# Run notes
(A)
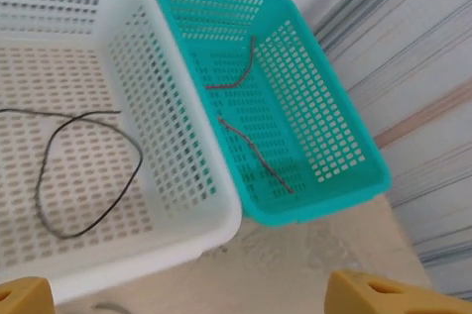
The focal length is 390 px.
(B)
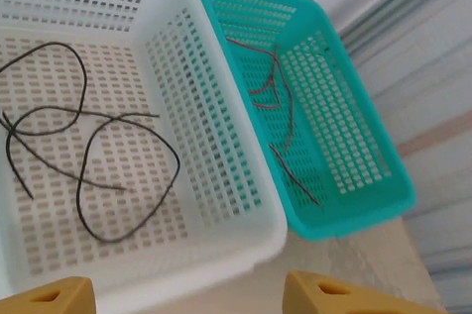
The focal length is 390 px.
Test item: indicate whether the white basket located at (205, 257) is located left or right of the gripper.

Right

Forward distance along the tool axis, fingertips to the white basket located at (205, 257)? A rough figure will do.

19 cm

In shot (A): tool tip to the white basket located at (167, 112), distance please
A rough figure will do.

35 cm

